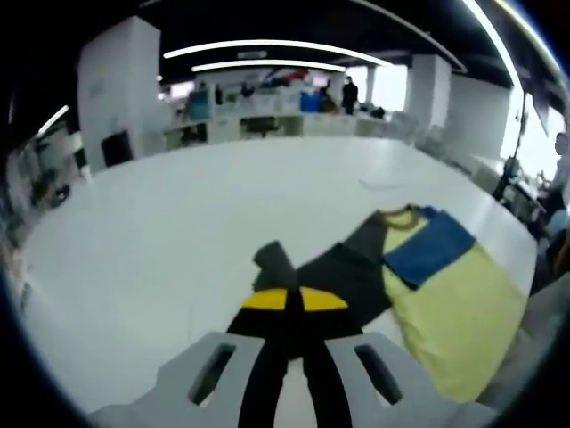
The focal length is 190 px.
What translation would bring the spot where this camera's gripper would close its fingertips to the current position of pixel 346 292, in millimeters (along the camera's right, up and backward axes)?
(81, -69, -121)

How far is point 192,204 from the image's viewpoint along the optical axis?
1.383ft

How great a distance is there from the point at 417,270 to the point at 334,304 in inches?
10.53

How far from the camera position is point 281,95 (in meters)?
2.102

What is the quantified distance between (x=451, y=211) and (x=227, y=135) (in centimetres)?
222.9

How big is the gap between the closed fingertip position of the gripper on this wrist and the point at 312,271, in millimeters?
164

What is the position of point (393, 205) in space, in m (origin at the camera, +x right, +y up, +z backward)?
(0.262, 0.007, -0.441)

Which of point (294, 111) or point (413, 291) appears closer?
point (413, 291)

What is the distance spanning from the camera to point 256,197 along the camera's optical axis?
0.453 m

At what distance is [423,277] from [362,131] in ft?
9.185

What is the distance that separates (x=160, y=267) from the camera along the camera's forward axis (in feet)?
0.853

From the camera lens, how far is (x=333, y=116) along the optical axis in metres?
2.232

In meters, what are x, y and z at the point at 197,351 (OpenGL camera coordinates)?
(-0.033, -0.050, -0.046)

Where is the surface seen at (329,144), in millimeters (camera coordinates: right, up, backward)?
(180, 307, -873)

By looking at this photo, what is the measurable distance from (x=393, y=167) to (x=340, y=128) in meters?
1.909

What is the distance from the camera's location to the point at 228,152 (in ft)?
2.442

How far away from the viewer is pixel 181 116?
1862 mm

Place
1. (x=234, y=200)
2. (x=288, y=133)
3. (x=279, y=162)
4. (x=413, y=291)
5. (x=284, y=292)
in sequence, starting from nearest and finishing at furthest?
(x=284, y=292) → (x=413, y=291) → (x=234, y=200) → (x=279, y=162) → (x=288, y=133)

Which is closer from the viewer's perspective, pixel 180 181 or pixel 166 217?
pixel 166 217

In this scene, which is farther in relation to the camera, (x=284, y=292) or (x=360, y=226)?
(x=360, y=226)

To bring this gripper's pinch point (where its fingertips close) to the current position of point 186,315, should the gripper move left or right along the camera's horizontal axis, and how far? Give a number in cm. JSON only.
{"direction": "left", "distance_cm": 14.1}

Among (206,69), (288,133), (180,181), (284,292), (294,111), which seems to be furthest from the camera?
(206,69)

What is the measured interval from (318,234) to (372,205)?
184 mm

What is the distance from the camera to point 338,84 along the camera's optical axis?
5.271 m

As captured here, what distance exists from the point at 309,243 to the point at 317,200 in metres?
0.150

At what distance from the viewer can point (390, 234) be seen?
13.64 inches

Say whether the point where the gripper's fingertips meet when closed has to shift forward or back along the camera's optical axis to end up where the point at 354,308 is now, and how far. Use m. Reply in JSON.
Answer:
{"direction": "forward", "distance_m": 0.098}
